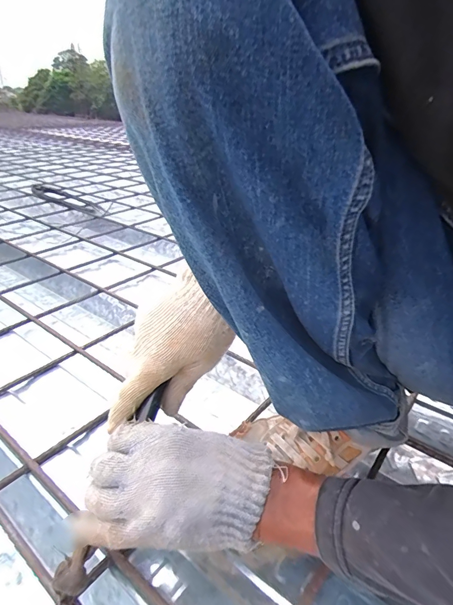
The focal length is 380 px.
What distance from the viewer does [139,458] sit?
278mm

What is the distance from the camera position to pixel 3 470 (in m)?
0.433

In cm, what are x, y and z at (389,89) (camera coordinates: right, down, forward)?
(7.3, -9.6, 16.9)

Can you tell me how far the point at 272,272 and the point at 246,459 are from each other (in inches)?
6.14

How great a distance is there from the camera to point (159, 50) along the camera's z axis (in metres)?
0.153

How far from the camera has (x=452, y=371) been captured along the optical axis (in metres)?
0.325

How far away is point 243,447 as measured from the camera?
311 millimetres

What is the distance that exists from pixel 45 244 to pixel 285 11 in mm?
1046

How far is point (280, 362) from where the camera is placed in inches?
9.99

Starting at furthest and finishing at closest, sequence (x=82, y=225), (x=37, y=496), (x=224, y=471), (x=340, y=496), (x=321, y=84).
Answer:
(x=82, y=225), (x=37, y=496), (x=224, y=471), (x=340, y=496), (x=321, y=84)

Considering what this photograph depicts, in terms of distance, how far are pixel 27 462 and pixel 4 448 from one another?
1.49 inches

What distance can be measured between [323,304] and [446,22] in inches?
5.54

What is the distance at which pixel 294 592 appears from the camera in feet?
1.044

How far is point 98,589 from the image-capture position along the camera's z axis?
0.337 m

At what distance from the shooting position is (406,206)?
0.225m

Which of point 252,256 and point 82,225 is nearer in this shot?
point 252,256

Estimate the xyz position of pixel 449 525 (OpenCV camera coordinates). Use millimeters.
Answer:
(128, 127, 215)

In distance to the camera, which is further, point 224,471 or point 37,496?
point 37,496

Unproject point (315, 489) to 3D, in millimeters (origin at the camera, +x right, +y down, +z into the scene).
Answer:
(64, 133, 269)

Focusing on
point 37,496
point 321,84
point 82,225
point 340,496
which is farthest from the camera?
point 82,225

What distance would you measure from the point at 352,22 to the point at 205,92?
0.218 feet

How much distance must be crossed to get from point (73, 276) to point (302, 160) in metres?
0.772

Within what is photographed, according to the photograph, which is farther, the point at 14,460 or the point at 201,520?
the point at 14,460
